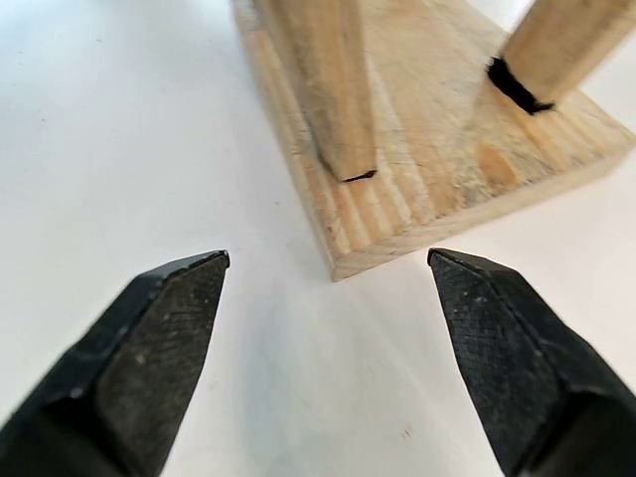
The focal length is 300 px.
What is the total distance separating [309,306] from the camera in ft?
0.42

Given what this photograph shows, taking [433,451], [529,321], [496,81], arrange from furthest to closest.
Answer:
1. [496,81]
2. [433,451]
3. [529,321]

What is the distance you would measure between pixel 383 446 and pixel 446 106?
14.8cm

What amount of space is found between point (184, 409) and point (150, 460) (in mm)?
12

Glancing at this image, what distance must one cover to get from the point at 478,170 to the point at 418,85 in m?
0.06

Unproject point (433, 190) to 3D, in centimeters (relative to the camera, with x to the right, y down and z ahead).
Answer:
(4.6, -2.5, 12.3)

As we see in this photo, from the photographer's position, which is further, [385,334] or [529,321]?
[385,334]

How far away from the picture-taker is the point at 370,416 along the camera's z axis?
0.11 meters

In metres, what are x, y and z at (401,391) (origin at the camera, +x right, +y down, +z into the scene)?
(0.029, 0.051, 0.111)

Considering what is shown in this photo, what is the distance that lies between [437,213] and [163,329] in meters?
0.10

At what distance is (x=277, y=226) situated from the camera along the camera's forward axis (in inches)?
5.79

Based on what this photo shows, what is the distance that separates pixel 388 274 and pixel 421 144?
0.06m

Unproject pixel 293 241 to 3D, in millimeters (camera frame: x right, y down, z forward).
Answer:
(-13, -5, 142)

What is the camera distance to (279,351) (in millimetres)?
122

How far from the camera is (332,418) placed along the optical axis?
0.11 metres

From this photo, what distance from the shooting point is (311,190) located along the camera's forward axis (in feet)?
0.41

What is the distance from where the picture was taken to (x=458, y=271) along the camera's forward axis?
0.265 feet

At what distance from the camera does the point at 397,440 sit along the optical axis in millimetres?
104

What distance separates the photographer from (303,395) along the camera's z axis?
0.373ft

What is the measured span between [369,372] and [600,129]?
0.15m

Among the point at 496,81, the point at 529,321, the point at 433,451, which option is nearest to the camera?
the point at 529,321

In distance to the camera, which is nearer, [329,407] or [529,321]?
[529,321]

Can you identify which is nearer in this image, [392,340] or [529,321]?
[529,321]
